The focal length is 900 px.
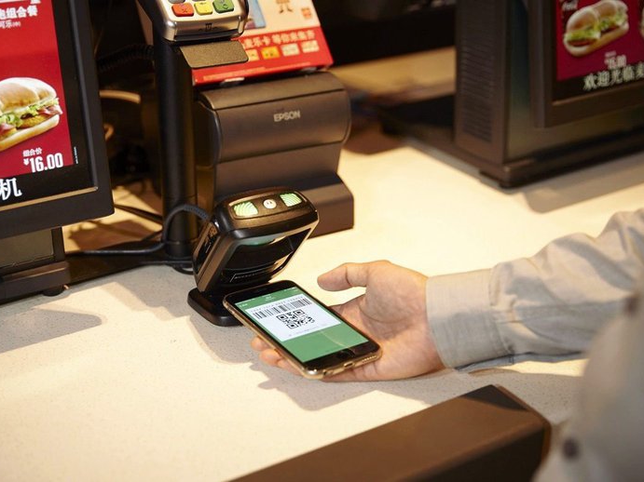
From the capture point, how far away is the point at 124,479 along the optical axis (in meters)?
0.75

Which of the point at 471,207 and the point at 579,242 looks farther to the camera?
the point at 471,207

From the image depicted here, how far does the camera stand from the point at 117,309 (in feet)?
3.30

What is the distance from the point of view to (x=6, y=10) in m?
0.89

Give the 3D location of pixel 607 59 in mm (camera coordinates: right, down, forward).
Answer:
(411, -263, 1302)

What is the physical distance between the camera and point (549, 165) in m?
1.34

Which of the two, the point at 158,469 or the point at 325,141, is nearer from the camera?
the point at 158,469

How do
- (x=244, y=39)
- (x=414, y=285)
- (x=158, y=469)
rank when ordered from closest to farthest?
1. (x=158, y=469)
2. (x=414, y=285)
3. (x=244, y=39)

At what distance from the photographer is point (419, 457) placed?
0.76 meters

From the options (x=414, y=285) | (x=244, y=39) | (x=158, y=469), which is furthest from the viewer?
(x=244, y=39)

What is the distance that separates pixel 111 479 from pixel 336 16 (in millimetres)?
1061

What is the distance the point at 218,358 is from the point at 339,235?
12.6 inches

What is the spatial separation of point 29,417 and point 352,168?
0.69m

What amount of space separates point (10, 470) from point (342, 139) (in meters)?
0.60

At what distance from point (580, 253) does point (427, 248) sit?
0.32 m

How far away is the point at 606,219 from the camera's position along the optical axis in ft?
4.05

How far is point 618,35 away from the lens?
1.30 metres

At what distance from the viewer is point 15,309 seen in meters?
1.00

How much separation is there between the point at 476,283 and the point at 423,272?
0.23 m

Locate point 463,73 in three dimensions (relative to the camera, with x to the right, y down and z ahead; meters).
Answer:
(0.21, -0.25, 1.35)

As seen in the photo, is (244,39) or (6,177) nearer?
(6,177)

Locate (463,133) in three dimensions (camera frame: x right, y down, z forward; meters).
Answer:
(0.22, -0.16, 1.38)

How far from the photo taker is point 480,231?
1198 mm
